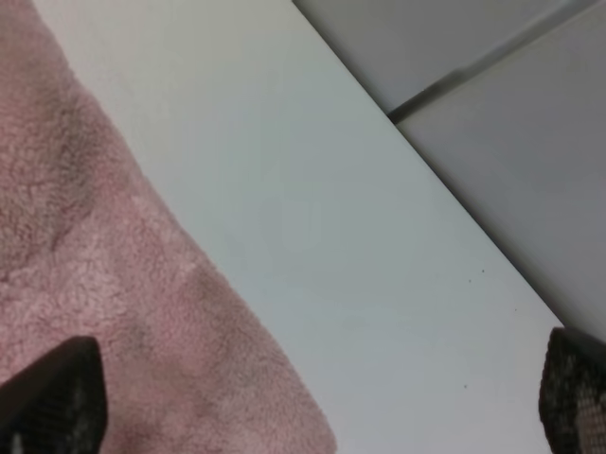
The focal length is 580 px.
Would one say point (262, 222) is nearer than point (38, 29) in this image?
No

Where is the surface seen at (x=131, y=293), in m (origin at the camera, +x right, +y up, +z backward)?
(-0.057, -0.021, -0.190)

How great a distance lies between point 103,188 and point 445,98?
0.466 ft

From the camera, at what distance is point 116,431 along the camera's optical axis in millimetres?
174

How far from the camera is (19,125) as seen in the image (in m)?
0.179

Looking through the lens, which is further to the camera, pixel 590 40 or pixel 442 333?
pixel 442 333

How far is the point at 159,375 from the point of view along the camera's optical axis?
0.608 ft

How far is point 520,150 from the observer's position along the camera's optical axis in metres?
0.235

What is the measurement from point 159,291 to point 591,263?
0.607 ft

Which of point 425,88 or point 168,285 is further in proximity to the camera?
point 425,88

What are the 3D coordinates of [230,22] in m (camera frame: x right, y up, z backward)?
(-0.031, 0.088, -0.248)

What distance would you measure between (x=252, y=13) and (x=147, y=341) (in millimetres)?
149

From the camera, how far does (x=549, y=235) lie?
0.259 m

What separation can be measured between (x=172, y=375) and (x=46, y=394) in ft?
0.283

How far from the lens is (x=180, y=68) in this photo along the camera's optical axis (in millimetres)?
232

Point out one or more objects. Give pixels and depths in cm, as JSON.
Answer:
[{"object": "towel", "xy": [114, 312], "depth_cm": 18.7}]

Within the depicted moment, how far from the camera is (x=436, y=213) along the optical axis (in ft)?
0.909

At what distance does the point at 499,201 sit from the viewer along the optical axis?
26.5 cm
